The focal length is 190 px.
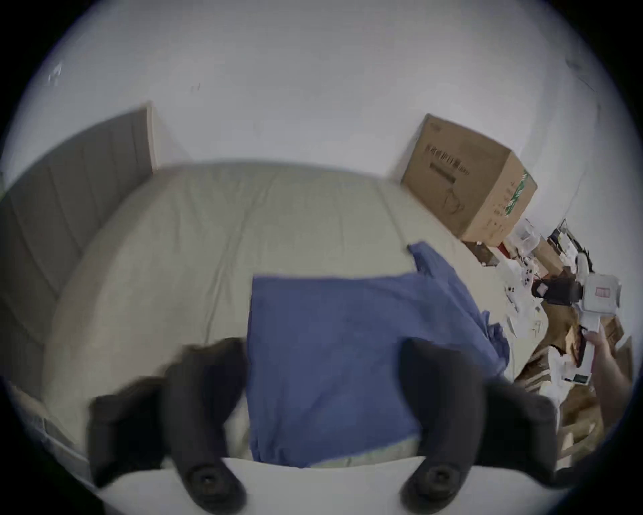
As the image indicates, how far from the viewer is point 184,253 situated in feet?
1.24

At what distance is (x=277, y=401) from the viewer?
229mm

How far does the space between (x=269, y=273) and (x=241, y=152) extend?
783mm

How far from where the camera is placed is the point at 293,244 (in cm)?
47.4

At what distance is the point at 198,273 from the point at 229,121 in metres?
0.80

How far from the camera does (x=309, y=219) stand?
570 mm

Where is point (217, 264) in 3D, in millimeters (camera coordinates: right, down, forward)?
(-230, 13, 383)

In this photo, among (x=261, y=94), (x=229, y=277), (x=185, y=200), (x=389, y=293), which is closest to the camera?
(x=229, y=277)

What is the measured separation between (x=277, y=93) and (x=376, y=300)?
0.96 meters

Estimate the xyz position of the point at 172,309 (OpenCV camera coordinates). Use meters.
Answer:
(-0.284, 0.098, 0.282)

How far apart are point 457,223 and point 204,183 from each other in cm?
112.6

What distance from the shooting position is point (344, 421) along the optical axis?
22.0 centimetres

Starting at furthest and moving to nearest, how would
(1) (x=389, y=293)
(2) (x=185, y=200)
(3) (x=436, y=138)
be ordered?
(3) (x=436, y=138), (2) (x=185, y=200), (1) (x=389, y=293)

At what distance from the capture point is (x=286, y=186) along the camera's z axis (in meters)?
0.70

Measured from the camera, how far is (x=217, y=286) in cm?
34.6

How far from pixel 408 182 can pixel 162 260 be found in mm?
1286

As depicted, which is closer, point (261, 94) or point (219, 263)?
point (219, 263)

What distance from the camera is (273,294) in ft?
1.19

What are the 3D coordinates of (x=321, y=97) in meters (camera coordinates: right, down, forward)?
(-0.001, -0.780, 0.711)

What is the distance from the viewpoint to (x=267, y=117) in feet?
2.41

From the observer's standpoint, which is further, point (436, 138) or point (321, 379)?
point (436, 138)

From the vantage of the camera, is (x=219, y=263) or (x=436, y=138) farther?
(x=436, y=138)

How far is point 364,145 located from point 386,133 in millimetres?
156
